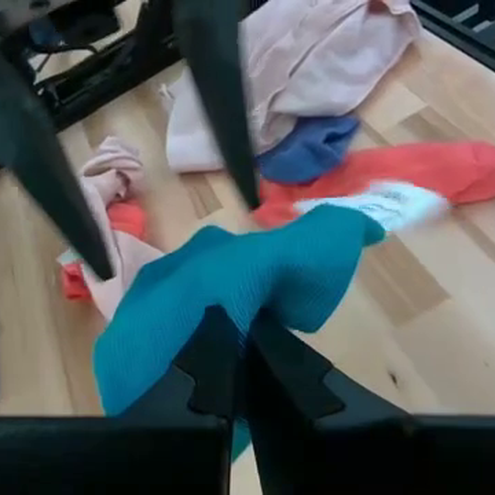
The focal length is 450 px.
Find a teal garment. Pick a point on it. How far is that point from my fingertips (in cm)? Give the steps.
Where the fingertips would meet: at (239, 329), depth: about 11.0 cm
Teal garment: at (283, 268), depth: about 10.7 cm
Forward = object depth - fingertip depth = 10.7 - 11.0 = -0.3 cm
Right of the fingertips: about 1.0 cm
Down from the fingertips: about -1.5 cm
Straight-line distance = sqrt(forward^2 + right^2 + down^2) = sqrt((-0.3)^2 + 1.0^2 + (-1.5)^2) = 1.8 cm
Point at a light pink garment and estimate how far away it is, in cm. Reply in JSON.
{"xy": [323, 46], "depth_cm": 35.8}
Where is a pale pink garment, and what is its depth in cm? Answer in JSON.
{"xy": [109, 172], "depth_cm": 34.6}
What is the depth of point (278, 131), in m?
0.37
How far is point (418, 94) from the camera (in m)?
0.35
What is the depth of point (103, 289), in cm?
31.9
